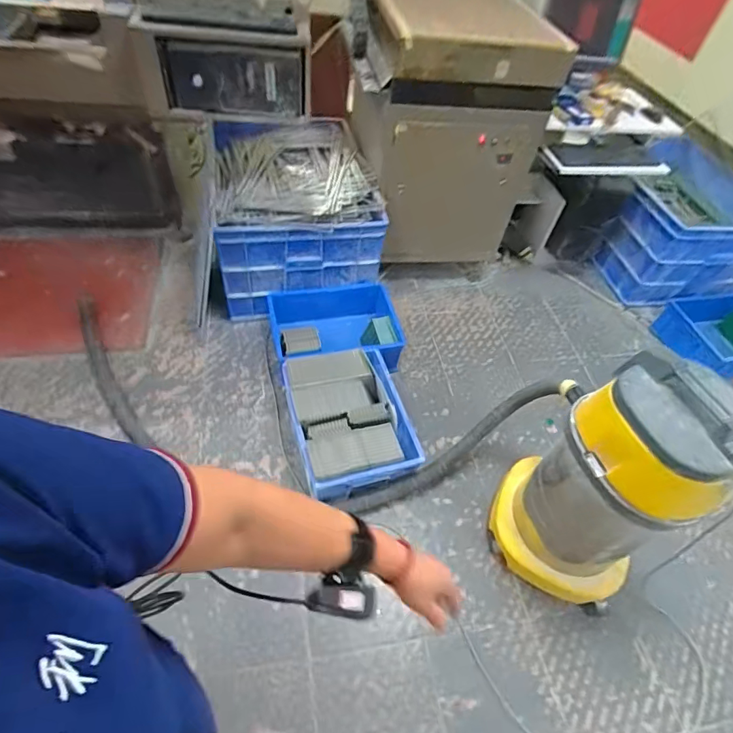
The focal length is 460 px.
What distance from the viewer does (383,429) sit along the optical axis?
1.387 metres

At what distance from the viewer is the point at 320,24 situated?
2.006 m

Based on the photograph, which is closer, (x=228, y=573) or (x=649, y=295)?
(x=228, y=573)

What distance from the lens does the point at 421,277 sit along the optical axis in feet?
7.104

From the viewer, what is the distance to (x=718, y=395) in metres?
0.949

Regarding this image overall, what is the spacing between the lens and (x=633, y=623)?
130.3 centimetres

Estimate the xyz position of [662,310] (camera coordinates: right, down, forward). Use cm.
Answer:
(138.1, -25.9, 213.7)

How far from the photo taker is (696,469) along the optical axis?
0.829 metres

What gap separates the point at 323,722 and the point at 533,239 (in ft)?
6.950

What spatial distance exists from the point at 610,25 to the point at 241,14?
1588mm

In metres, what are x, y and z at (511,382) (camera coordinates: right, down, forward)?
(0.570, 0.062, 1.810)

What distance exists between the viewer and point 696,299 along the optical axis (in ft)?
6.923

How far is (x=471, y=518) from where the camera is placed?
1.434 m

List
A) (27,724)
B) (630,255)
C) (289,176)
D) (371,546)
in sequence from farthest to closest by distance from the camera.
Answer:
1. (630,255)
2. (289,176)
3. (371,546)
4. (27,724)

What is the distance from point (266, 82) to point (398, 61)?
1.348 ft

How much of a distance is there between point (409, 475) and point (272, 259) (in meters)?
0.894

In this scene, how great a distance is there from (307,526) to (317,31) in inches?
88.31

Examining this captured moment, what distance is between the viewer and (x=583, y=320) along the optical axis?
6.993 feet

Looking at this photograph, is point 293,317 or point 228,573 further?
point 293,317

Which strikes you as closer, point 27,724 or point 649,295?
point 27,724

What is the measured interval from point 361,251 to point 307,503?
4.578ft

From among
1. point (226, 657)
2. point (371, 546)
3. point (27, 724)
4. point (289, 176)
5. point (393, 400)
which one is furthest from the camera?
point (289, 176)

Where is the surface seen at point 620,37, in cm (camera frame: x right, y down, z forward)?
(109.0, -141.3, 197.0)
